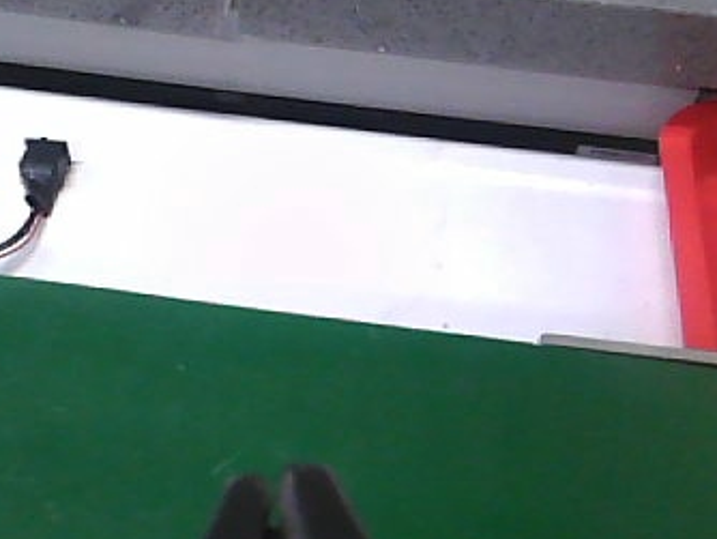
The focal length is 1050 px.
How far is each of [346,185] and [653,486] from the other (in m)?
0.225

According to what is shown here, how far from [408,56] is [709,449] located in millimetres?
227

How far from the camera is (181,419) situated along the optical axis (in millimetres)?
341

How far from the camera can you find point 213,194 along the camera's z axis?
502 mm

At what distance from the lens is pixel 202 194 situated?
502mm

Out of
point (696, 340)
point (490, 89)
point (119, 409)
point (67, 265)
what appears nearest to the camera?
point (119, 409)

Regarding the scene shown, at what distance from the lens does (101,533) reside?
1.033 ft

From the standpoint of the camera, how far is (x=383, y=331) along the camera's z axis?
0.368 metres

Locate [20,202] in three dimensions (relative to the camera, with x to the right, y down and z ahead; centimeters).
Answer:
(-16.0, -3.2, 49.0)

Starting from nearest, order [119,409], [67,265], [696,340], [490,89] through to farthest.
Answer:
1. [119,409]
2. [696,340]
3. [67,265]
4. [490,89]

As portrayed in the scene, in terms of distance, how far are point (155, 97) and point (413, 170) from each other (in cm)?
14.1

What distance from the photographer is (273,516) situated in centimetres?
10.0

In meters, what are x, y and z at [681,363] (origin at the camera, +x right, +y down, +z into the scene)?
(0.108, 0.032, 0.369)

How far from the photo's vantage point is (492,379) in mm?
360

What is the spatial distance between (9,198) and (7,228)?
2.0 centimetres

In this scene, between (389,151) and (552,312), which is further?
(389,151)

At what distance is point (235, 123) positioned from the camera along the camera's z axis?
536 millimetres

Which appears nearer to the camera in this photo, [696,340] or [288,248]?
[696,340]

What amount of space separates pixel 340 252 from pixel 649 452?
18.2 cm

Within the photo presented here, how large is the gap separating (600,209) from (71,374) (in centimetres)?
27.2

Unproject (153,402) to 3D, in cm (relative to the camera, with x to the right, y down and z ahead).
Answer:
(-6.8, 4.4, 34.5)

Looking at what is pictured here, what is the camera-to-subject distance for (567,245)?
1.623 ft
